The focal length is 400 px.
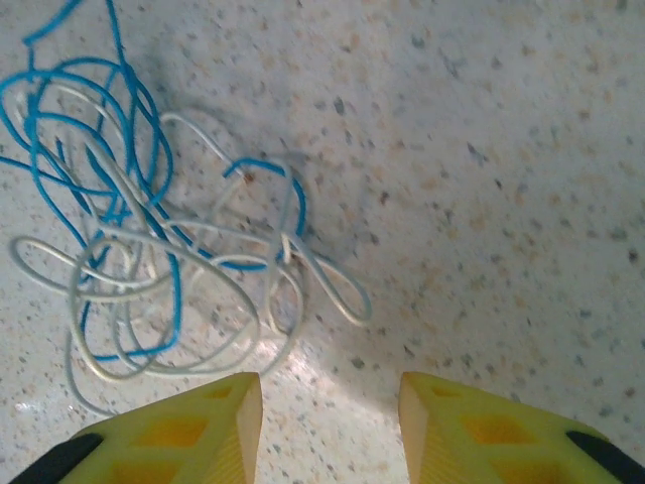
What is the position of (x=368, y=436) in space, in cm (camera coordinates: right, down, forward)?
(1.3, 5.6, 11.5)

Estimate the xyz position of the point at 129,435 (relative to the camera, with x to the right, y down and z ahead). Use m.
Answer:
(-0.032, 0.031, 0.065)

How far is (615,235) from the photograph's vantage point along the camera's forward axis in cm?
9.0

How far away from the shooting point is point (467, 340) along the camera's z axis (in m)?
0.10

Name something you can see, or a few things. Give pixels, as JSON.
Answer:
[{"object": "cables", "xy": [171, 264]}]

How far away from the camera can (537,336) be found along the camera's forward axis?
9.7cm

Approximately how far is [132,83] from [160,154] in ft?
0.09

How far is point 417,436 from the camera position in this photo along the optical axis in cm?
7.8

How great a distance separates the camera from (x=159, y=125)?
137 mm

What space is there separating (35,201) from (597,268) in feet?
0.66

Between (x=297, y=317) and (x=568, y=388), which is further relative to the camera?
(x=297, y=317)

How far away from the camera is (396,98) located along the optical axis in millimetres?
107

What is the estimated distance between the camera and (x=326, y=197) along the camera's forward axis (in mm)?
116

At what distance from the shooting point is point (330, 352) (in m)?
0.12

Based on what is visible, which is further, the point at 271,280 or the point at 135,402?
the point at 135,402

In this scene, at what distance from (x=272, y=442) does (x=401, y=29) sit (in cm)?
12.9
